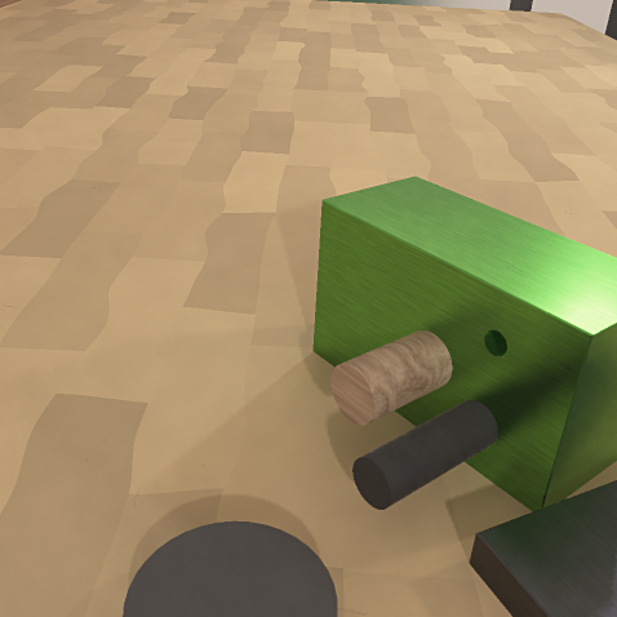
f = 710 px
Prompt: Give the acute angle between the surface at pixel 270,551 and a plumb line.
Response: 90 degrees

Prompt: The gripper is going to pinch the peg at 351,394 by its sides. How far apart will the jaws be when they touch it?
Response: 0.02 m

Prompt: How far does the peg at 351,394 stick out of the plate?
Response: 0.04 m

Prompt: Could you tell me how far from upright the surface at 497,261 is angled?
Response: 90 degrees

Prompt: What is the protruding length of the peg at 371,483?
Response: 0.05 m

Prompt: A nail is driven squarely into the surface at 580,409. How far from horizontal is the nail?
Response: 0 degrees

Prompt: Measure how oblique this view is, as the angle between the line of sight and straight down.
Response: 60 degrees

